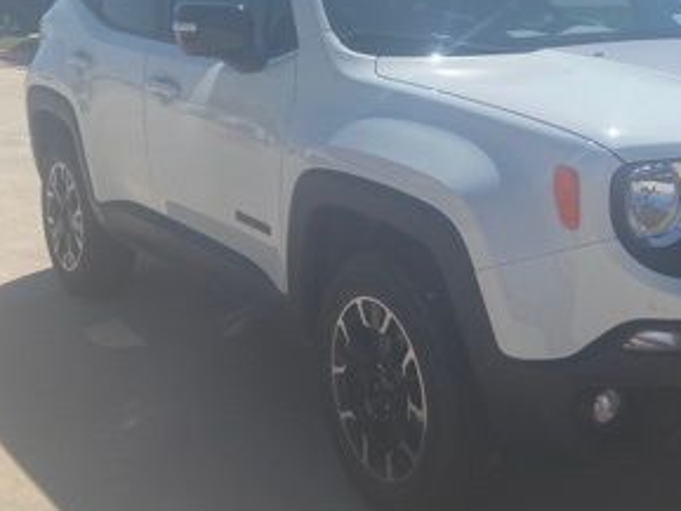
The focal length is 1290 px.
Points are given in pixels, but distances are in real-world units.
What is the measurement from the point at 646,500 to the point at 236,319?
2.49m

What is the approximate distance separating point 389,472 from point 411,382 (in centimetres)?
33

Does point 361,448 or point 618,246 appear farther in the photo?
point 361,448

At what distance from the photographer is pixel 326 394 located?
13.6 ft

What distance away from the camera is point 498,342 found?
3.38m

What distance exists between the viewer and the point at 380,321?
12.6ft

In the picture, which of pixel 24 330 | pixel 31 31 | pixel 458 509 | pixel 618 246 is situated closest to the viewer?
pixel 618 246

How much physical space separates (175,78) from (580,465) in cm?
236

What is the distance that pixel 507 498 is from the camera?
416cm

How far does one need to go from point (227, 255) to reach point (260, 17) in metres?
0.87

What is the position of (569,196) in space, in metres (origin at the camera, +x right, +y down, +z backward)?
(0.58, -0.15, -3.21)

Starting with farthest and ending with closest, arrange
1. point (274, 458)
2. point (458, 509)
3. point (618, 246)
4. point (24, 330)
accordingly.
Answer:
1. point (24, 330)
2. point (274, 458)
3. point (458, 509)
4. point (618, 246)

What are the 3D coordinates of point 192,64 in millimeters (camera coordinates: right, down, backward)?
(-559, -722, -4890)

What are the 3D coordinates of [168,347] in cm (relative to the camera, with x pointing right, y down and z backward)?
(-74, 40, -570)

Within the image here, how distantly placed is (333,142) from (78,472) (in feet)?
4.84

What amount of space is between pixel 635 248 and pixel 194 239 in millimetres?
2215

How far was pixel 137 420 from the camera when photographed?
4.91 metres

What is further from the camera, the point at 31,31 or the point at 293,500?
the point at 31,31

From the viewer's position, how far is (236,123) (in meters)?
4.54

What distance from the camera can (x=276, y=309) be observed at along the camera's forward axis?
4434mm

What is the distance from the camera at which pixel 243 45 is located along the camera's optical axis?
14.1 feet

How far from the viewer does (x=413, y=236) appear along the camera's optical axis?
3601 mm

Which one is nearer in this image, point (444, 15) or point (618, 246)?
point (618, 246)
